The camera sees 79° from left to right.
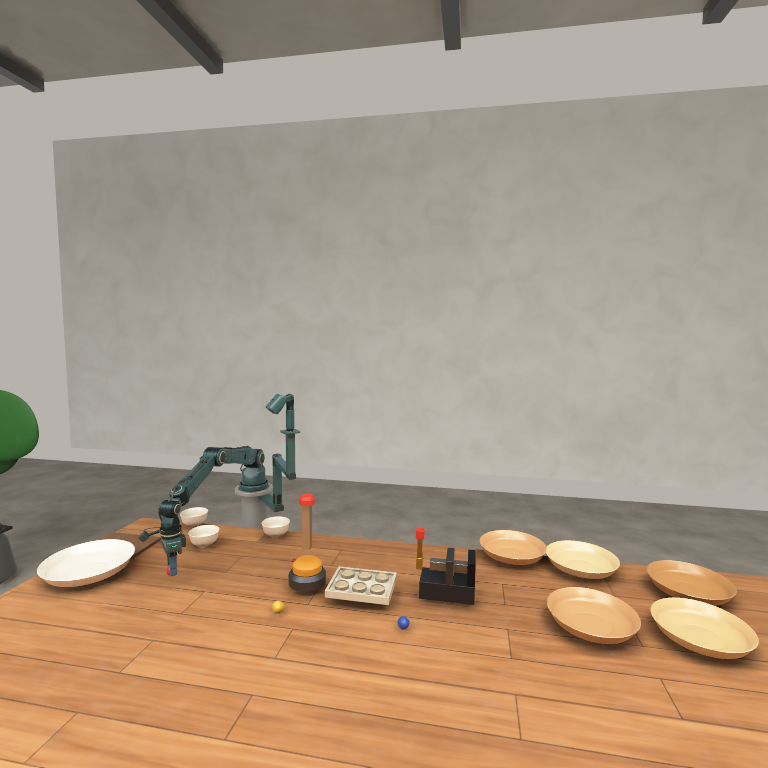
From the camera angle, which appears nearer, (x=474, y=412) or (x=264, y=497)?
(x=264, y=497)

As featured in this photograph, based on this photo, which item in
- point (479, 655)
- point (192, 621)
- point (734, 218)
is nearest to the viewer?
point (479, 655)

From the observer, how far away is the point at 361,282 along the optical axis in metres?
5.634

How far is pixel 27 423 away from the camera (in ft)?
9.175

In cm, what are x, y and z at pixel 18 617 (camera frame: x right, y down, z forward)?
(-112.1, 71.6, 142.4)

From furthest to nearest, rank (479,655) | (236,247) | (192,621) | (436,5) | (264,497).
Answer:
(236,247)
(436,5)
(264,497)
(192,621)
(479,655)

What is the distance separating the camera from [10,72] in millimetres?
3981

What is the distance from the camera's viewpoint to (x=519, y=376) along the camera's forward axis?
5.397 meters

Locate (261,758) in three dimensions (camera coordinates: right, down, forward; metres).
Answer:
(-0.253, 0.775, 0.960)

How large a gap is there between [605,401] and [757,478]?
5.800 feet

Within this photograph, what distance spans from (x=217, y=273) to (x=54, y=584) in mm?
4998

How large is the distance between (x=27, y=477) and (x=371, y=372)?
13.479ft

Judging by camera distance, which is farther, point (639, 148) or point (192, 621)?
point (639, 148)

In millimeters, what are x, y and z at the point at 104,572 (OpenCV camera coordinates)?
(-957, 646, 1590)

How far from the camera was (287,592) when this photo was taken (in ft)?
5.181

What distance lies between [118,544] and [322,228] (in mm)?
4603

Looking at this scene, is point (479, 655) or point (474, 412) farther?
point (474, 412)

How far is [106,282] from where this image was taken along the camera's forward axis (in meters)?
6.288

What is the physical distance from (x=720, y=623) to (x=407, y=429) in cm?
437.0

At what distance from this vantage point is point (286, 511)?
14.293ft

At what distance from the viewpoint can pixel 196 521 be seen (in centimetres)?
207.8

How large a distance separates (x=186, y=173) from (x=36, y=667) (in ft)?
19.800

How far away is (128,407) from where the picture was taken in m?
6.419
